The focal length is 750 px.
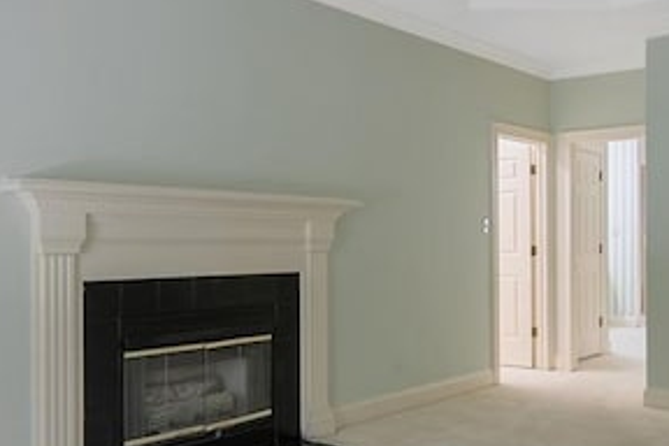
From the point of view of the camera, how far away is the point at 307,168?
4.41 m

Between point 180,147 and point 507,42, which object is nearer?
point 180,147

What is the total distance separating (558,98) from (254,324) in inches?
144

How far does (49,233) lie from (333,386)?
2.02 meters

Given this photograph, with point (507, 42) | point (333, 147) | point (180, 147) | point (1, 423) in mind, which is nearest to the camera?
point (1, 423)

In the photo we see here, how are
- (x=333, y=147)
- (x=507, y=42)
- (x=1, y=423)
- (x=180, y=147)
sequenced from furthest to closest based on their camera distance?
(x=507, y=42), (x=333, y=147), (x=180, y=147), (x=1, y=423)

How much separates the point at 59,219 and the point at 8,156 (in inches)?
12.6

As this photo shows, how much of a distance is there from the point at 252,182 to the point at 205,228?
44 centimetres

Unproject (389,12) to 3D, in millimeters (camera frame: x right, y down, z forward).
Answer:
(355, -1328, 4850)

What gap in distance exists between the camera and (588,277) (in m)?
7.07

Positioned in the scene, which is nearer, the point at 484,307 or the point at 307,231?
the point at 307,231

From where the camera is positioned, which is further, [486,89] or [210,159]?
[486,89]

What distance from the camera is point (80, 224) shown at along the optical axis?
10.7 ft

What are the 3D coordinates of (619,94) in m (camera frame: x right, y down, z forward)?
(2.29, -1.02, 5.99)

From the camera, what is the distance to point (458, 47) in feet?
18.0

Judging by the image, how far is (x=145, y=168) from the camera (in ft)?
11.8

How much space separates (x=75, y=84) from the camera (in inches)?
133

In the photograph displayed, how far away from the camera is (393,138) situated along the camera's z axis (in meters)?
4.97

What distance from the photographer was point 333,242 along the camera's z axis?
453 cm

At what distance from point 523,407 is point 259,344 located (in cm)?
201

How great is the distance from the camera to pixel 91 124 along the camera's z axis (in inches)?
135

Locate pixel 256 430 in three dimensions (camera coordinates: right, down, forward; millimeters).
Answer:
(-423, 1146, 4087)

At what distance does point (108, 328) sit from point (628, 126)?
171 inches
